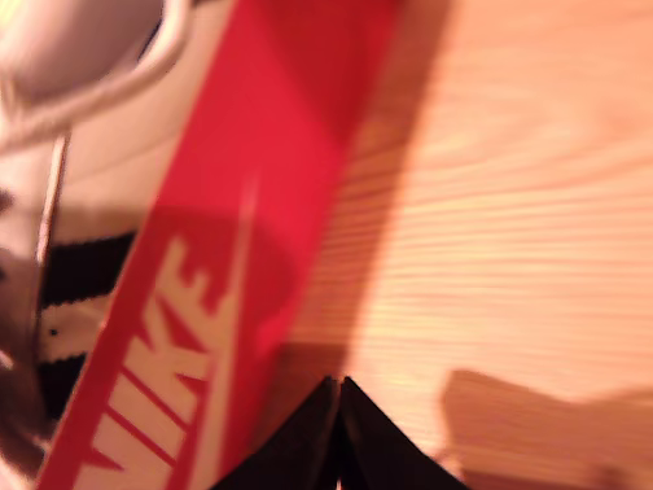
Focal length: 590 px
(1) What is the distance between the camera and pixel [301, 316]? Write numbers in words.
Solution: Two hundred millimetres
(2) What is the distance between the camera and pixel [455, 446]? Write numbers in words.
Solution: One hundred sixty-three millimetres
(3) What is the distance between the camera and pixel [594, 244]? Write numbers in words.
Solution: One hundred sixty-nine millimetres
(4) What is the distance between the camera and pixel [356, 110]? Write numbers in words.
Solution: Two hundred fifteen millimetres
